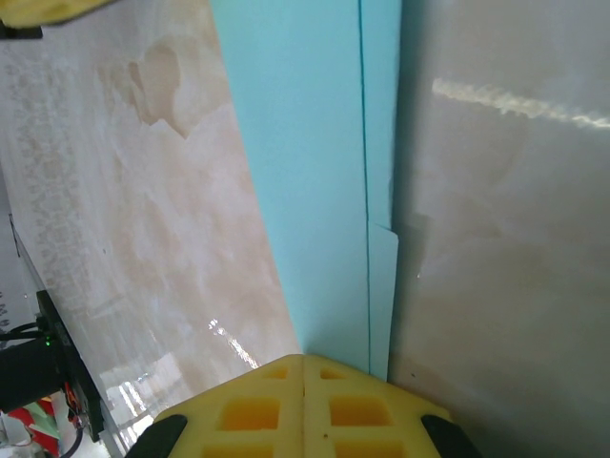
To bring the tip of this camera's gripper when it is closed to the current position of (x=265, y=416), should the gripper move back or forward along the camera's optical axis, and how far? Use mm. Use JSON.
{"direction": "back", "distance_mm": 22}

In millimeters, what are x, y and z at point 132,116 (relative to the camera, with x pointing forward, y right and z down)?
(142, -66, -44)

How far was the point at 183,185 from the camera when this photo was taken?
12.2 centimetres

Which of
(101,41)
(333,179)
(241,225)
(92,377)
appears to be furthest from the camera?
(92,377)

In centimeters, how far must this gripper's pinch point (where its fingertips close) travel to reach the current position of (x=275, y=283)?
2.4

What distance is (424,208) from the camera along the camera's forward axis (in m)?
0.062

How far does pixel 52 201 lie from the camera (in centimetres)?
28.7

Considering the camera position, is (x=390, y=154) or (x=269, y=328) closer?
(x=390, y=154)

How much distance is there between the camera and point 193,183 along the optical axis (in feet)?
0.386

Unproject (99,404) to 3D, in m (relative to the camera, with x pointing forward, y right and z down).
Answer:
(0.338, -0.187, 0.155)

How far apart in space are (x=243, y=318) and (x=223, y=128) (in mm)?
55

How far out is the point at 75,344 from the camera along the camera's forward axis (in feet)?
1.156

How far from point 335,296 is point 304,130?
0.111 feet

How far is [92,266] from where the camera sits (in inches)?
9.32

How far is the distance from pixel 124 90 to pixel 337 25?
0.112m

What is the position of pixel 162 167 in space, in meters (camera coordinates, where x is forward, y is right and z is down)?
(0.132, -0.050, -0.023)

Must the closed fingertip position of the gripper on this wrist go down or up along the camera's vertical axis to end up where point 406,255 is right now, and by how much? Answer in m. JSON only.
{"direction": "up", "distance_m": 0.031}

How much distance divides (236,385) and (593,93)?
7.3cm

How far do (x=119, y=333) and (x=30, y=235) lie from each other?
0.282 metres

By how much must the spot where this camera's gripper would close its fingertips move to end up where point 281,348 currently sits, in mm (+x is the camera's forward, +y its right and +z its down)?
(8, -7, -4)

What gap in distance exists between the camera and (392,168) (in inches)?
2.44

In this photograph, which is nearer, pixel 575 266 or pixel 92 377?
pixel 575 266

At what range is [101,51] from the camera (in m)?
0.151

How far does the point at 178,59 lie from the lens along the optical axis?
0.357 ft

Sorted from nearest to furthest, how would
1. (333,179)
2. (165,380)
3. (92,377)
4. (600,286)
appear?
1. (600,286)
2. (333,179)
3. (165,380)
4. (92,377)

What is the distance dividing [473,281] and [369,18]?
44mm

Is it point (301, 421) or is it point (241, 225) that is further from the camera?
point (241, 225)
